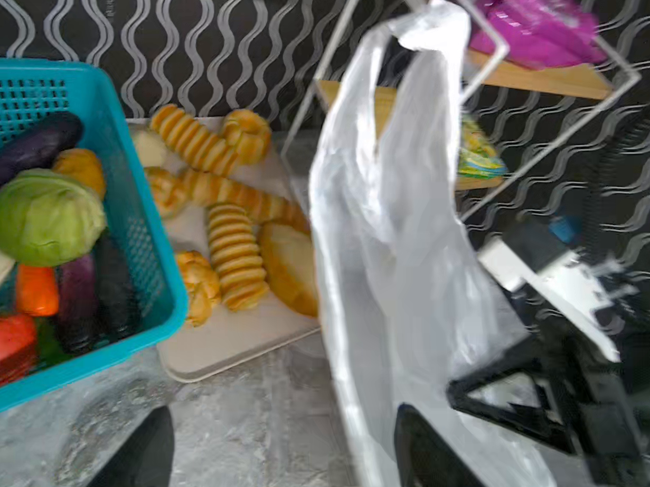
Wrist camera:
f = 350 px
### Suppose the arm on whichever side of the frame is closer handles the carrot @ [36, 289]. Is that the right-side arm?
no

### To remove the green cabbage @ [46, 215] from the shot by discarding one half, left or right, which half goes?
left

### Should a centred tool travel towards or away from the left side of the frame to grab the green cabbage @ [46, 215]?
towards

